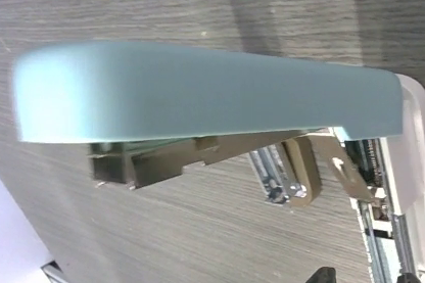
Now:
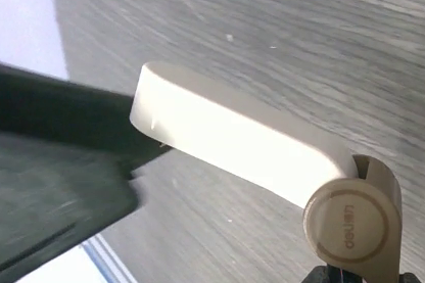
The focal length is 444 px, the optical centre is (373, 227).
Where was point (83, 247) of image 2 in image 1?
out of view
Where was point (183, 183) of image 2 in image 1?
[97, 217]
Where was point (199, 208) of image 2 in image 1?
[114, 230]
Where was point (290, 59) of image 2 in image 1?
hidden
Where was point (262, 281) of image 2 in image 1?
[165, 260]
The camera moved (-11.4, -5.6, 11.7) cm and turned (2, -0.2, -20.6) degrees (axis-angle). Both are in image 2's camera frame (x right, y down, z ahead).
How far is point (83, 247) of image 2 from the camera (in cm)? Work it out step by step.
Match in image 1: out of view, so can't triangulate
Depth by eye ≈ 59.3 cm
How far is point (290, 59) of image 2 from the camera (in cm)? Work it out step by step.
Match in image 1: hidden, so can't triangulate
Depth by eye ≈ 19.0 cm
